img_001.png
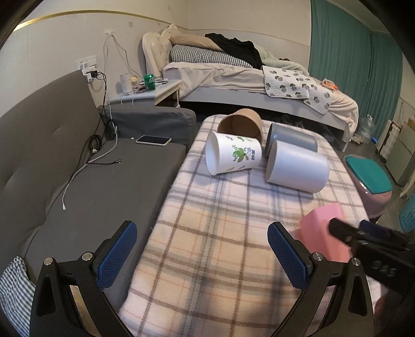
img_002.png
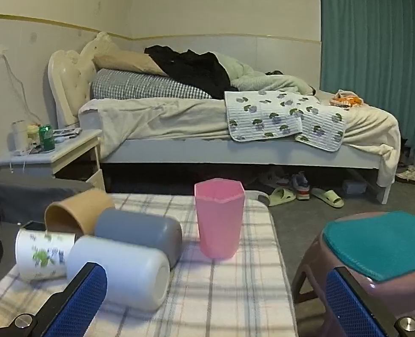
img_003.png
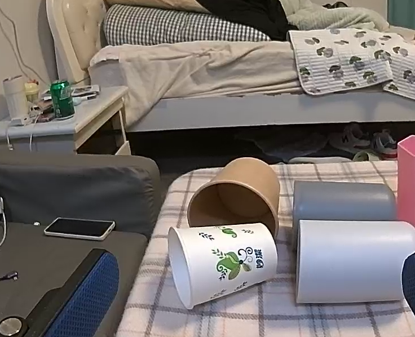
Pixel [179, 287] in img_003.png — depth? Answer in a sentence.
The camera sees pixel [179, 287] in img_003.png at a depth of 30.1 centimetres.
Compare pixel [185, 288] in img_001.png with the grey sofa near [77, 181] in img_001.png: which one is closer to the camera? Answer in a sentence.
Comparing how far pixel [185, 288] in img_001.png and the grey sofa near [77, 181] in img_001.png are from the camera, the nearer is pixel [185, 288] in img_001.png.
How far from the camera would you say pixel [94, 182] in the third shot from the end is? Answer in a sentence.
The camera's distance to pixel [94, 182] in the third shot from the end comes out to 53.0 centimetres.
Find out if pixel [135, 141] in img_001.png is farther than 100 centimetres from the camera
No.
